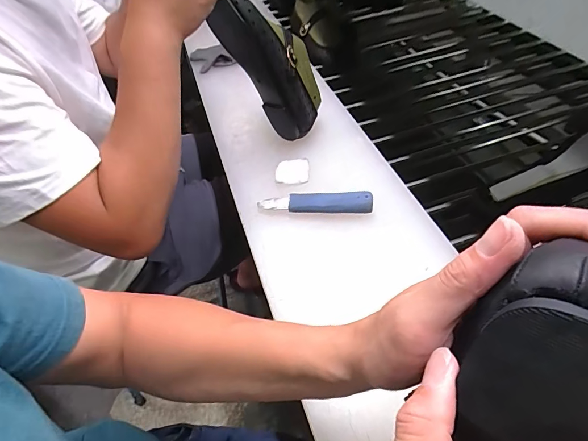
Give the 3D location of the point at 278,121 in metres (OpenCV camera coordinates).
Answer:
(-0.026, -0.157, 0.604)

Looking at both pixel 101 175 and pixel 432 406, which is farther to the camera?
pixel 101 175

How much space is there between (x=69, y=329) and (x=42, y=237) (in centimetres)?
33.1

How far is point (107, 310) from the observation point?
0.324 m

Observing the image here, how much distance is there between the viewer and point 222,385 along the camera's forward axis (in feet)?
0.986

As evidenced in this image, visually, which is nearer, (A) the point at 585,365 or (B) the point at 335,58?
(A) the point at 585,365

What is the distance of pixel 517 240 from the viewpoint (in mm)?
170

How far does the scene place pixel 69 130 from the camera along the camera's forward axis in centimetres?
40.1

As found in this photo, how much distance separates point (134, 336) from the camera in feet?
1.024

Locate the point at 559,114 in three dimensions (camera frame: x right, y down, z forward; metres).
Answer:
(0.703, -0.281, 1.004)

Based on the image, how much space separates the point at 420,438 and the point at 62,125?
42.4cm

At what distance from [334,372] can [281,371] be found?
0.044 m

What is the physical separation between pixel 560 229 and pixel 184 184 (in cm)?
71.5

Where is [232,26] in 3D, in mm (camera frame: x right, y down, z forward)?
(-85, -266, 519)

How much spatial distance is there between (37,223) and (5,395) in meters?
0.217

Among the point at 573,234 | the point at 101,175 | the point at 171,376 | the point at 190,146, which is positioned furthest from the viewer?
the point at 190,146

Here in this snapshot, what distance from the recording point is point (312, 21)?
0.898 metres

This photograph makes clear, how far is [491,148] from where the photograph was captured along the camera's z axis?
1005 millimetres

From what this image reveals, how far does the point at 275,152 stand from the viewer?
61.7 centimetres

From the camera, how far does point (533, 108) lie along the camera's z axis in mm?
1004

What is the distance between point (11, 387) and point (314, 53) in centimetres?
88.4

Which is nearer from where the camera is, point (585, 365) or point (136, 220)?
point (585, 365)

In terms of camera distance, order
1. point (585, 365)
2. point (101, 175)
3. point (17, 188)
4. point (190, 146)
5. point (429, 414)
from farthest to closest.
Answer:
point (190, 146) → point (101, 175) → point (17, 188) → point (429, 414) → point (585, 365)
